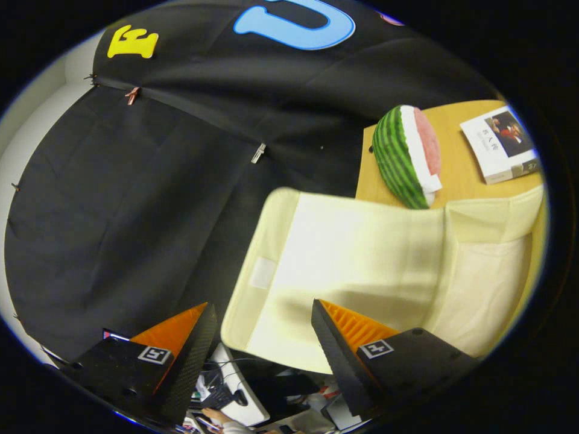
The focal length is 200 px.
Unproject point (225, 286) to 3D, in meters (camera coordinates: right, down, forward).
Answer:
(-0.246, 0.315, 0.710)

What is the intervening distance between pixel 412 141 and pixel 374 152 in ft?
0.444

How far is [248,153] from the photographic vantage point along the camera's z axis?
2.774 ft

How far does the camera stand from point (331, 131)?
0.757 m

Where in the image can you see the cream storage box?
[354,253]

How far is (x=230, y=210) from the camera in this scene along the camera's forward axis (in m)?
0.774

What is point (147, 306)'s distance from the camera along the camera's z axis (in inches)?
21.73

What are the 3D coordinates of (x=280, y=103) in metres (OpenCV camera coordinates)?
(-0.020, -0.526, 0.676)

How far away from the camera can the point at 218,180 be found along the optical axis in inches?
30.32

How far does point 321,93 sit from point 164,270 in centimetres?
95.9

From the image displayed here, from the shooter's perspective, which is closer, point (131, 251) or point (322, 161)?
point (131, 251)

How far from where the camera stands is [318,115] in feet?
2.294

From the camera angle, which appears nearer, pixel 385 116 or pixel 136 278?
pixel 385 116

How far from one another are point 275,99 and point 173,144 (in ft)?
1.563

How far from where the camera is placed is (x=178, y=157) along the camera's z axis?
2.276 feet

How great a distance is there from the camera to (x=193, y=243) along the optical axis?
68.7cm

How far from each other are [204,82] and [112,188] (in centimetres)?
63.5
